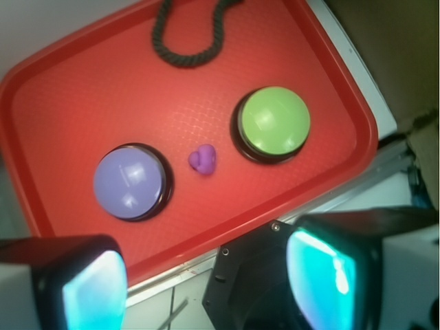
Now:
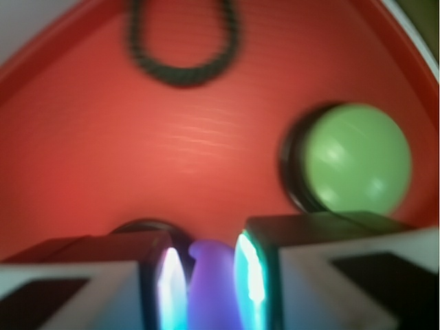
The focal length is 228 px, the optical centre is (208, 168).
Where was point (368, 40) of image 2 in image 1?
[307, 59]
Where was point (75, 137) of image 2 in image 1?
[109, 85]
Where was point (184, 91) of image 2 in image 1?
[182, 70]
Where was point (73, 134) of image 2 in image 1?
[107, 83]
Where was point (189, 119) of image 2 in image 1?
[181, 87]
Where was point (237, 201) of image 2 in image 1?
[201, 142]
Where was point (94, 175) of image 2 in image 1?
[115, 110]
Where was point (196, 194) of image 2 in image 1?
[176, 134]
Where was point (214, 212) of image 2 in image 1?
[185, 147]
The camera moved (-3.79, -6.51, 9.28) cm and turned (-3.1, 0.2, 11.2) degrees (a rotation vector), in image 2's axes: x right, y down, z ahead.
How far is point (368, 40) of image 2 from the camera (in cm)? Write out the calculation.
Same point in image 1: (307, 59)
Lens distortion: too large to triangulate
Depth ~ 16.9 cm
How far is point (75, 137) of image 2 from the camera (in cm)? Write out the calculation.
Same point in image 1: (109, 85)
Lens distortion: small
Without the rotation = (109, 85) rotated by (3.1, -0.2, -11.2) degrees = (90, 92)
Shift in y = 92 - 137 = -45 px
Pixels from centre = 92 - 168 = -76 px
Depth = (focal length * move down - pixels from centre * move ahead) / shift = (228 * (-6.51) - (-76) * 9.28) / (-45) = (-1484.28 - (-705.28)) / (-45) = -779 / (-45) = 17.3 cm
